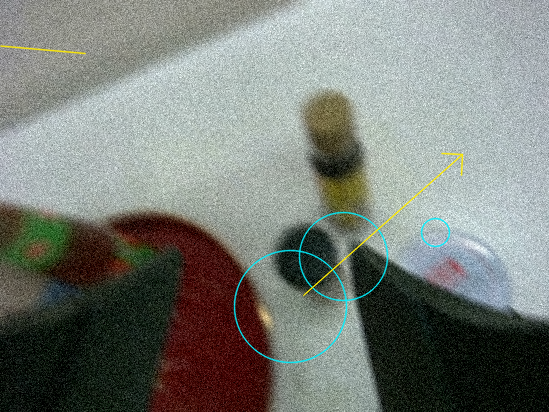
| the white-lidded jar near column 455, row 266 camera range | 7.6 inches |
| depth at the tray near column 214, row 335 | 12.3 inches |
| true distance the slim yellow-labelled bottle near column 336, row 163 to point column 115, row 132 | 13.8 inches |
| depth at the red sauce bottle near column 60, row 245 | 8.9 inches |
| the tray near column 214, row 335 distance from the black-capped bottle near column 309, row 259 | 6.1 inches |
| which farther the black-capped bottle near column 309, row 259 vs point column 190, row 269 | point column 190, row 269 |
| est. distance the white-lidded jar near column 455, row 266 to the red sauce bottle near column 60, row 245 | 9.9 inches |
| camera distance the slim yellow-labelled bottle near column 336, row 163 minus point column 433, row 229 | -3.2 inches |
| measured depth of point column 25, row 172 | 18.4 inches |
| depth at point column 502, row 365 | 2.0 inches |
